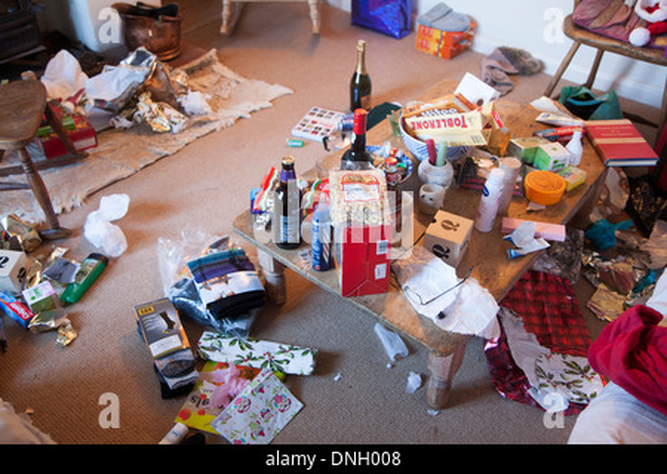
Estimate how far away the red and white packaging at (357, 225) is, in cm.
123.7
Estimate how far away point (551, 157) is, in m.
1.695
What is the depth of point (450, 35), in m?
3.150
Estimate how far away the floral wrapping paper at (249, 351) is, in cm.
159.3
